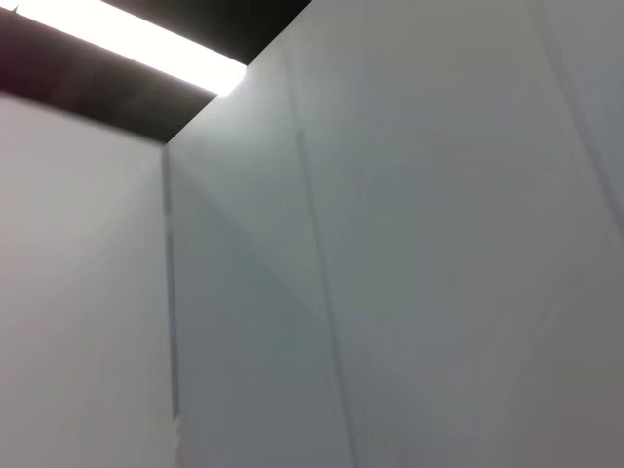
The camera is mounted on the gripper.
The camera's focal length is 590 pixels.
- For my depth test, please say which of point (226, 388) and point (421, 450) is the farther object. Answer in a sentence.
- My answer is point (226, 388).
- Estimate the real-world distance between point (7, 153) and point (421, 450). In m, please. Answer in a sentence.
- My estimate is 0.845 meters.
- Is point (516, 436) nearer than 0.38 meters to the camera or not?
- No.
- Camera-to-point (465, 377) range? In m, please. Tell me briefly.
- 0.643 meters.
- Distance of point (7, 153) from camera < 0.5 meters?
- No.
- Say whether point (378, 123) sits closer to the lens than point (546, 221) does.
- No.
